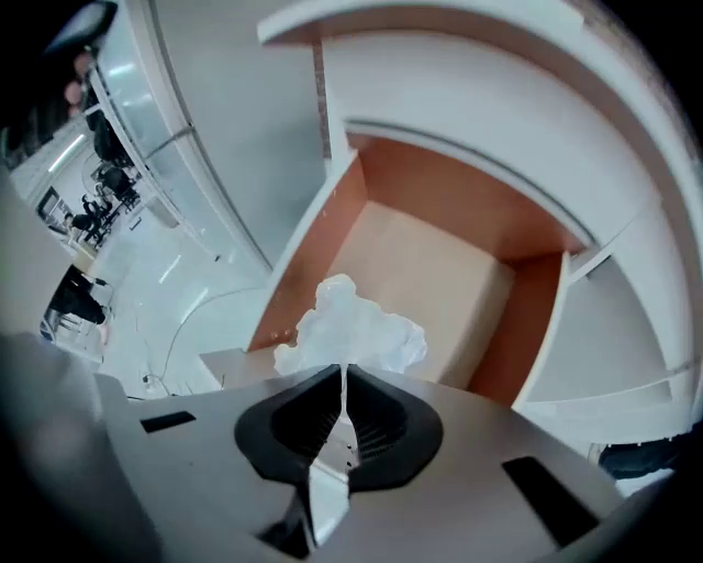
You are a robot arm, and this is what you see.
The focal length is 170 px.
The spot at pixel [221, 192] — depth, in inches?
12.9 inches.
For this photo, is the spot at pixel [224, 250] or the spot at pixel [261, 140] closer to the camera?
The spot at pixel [261, 140].
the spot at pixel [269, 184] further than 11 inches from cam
Yes.
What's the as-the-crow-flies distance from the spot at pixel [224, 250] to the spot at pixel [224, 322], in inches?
10.0 inches.
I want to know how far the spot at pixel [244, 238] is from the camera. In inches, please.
18.1 inches.
